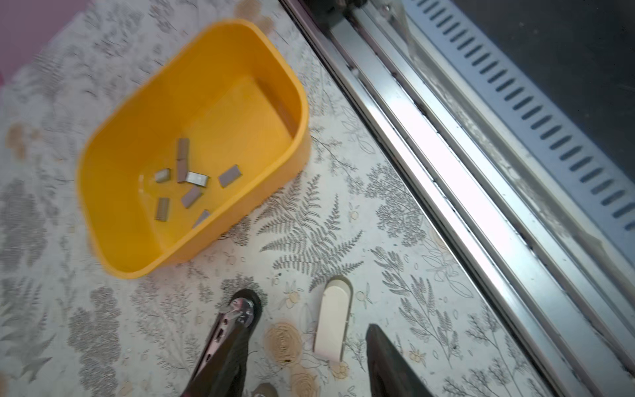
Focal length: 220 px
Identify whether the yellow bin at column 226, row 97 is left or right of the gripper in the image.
Left.

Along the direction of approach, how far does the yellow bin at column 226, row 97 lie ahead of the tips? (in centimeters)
Approx. 24.9 centimeters.

